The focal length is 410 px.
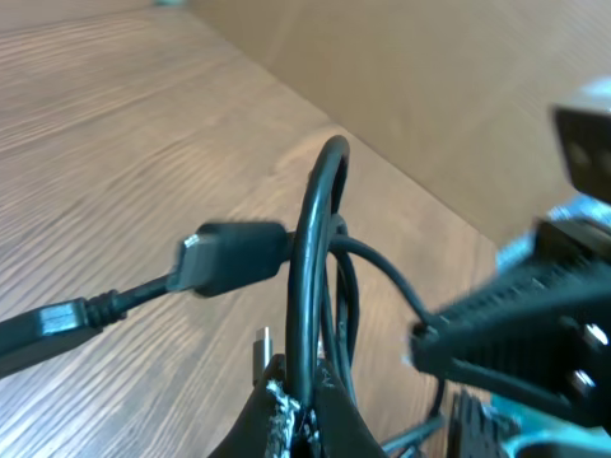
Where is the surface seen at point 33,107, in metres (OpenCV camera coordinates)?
(-0.319, -0.143, 0.483)

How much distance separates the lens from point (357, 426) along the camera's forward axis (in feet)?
0.20

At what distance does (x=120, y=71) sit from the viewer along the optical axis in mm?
599

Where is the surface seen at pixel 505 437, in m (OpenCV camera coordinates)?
(0.234, 0.243, 0.477)

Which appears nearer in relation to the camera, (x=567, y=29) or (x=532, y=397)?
(x=532, y=397)

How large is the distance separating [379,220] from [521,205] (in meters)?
0.29

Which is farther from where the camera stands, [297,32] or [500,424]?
[297,32]

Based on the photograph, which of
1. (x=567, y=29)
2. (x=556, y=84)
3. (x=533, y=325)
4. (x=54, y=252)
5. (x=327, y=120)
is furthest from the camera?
(x=327, y=120)

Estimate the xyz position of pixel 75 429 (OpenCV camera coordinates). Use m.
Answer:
(-0.175, 0.153, 0.313)

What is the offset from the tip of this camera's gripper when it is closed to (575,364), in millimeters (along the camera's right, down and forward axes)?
(105, 18, 62)

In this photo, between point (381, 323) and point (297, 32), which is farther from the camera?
point (297, 32)

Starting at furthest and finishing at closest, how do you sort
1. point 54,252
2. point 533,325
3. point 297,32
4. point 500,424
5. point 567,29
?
1. point 297,32
2. point 567,29
3. point 500,424
4. point 54,252
5. point 533,325

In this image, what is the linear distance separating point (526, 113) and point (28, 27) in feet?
2.49

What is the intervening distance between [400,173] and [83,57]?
0.57m

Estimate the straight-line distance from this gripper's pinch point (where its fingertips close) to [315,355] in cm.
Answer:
1.5

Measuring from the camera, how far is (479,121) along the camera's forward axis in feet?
2.34

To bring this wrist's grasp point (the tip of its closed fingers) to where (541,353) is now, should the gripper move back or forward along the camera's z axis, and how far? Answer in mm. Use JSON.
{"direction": "forward", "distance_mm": 65}

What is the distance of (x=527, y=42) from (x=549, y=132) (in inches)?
5.99

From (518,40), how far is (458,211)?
1.054 ft

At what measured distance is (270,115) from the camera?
2.368 feet

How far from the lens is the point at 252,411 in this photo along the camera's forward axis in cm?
6.7

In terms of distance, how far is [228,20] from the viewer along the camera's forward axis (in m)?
0.80

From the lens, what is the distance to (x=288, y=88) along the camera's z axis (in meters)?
0.81

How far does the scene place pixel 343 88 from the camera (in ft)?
2.55

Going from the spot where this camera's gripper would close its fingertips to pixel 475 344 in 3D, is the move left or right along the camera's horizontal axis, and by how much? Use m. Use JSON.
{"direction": "right", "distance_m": 0.066}

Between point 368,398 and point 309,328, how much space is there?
414 mm

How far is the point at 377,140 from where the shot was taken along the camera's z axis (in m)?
0.81
